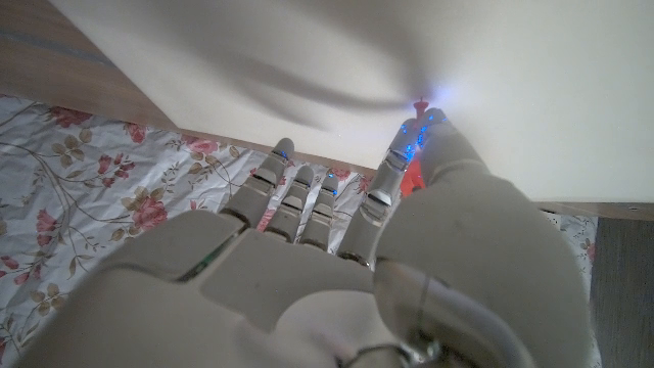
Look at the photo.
In terms of distance to the camera, between point <530, 154> and point <142, 25> the larger belongs to point <530, 154>.
The camera's distance to the small red pin near <419, 102> comes out to 0.141 m.
Between point <329, 23> and point <587, 170>, the nearer to the camera turns out to be point <329, 23>.
A string stretched from the small red pin near <419, 102> to point <234, 46> would measure 0.109 m.
The range from the camera to point <455, 98> is 0.133 m.
Between point <142, 25> and point <587, 170>, the distance is 0.355 m.
The camera sees point <234, 46> at a depth of 0.119 m.
Relative to the camera, point <603, 37> sits at a depth of 0.080 m.
